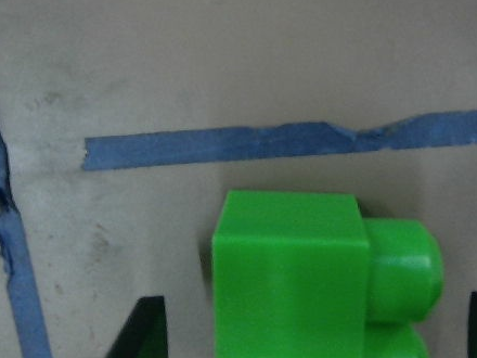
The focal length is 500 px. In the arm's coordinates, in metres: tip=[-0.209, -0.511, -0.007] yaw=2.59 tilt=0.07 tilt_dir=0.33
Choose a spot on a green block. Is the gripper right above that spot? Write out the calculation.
Green block: pixel (308, 292)
Where the gripper would land: (314, 306)
Offset right in the picture ≈ -0.002 m
Offset up in the picture ≈ 0.023 m
Picture right, in the arm's axes = (cos(yaw), sin(yaw)) = (cos(2.59), sin(2.59)) = (-0.852, 0.524)
Picture up, in the arm's axes = (-sin(yaw), cos(yaw)) = (-0.524, -0.852)
Move = offset right * picture right + offset up * picture up = -0.002 * (-0.852, 0.524) + 0.023 * (-0.524, -0.852) = (-0.010, -0.021) m
Goal = tip + move = (-0.209, -0.511) + (-0.010, -0.021) = (-0.219, -0.532) m
Distance to move = sqrt((-0.010)^2 + (-0.021)^2) = 0.023 m
Lined up (within 0.02 m)? 0.023 >= 0.02, so no
